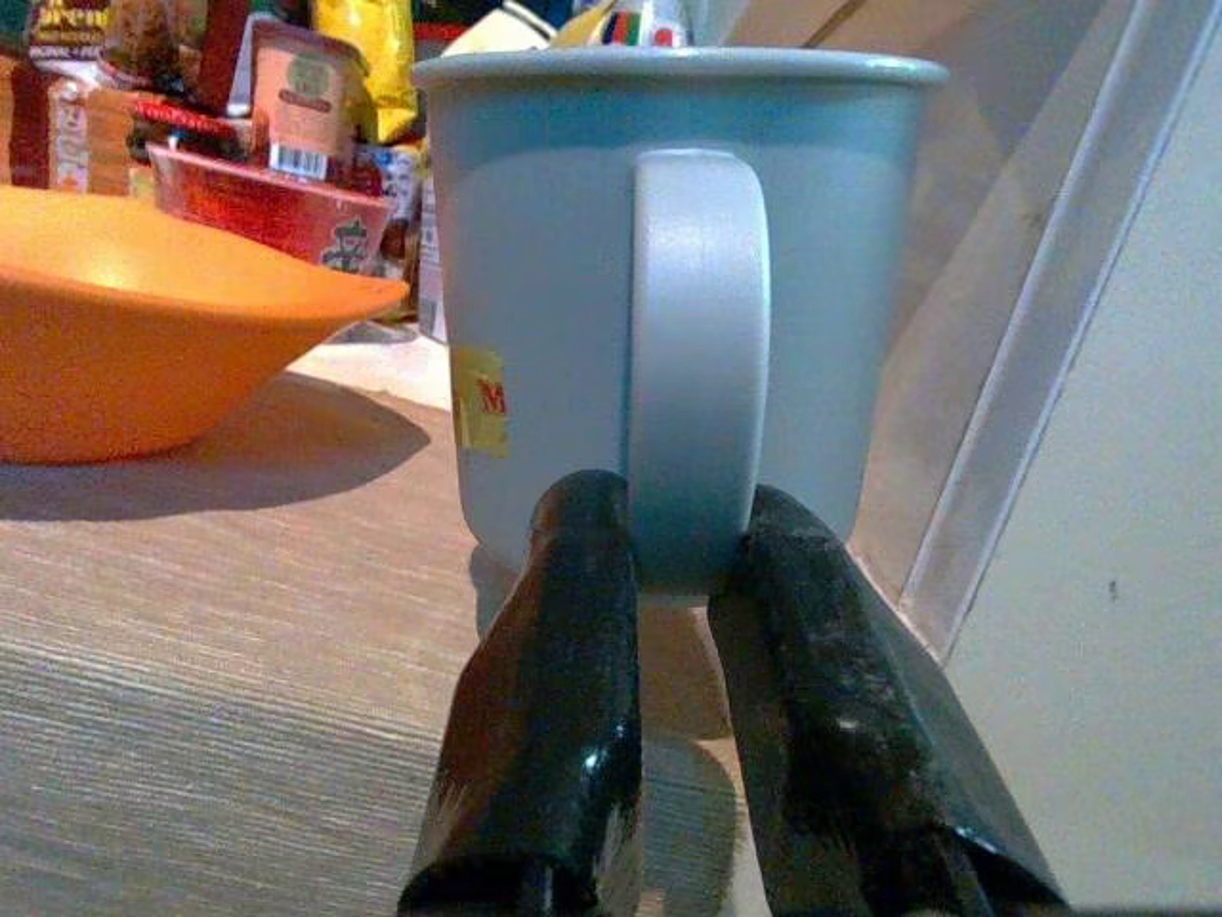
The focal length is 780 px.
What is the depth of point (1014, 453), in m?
0.132
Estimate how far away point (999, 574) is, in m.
0.131
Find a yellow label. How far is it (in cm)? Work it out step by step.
Location: (478, 371)
Endpoints: (476, 348), (483, 451)
Apparent size = √((483 - 476)² + (451 - 348)²) = 103 px
Real size ≈ 1.7 cm
Distance from the camera = focal length × real size / apparent size = 780 × 1.7 / 103 = 12.9 cm
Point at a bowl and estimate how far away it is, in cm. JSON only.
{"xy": [146, 319], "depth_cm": 16.4}
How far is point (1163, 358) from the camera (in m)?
0.118
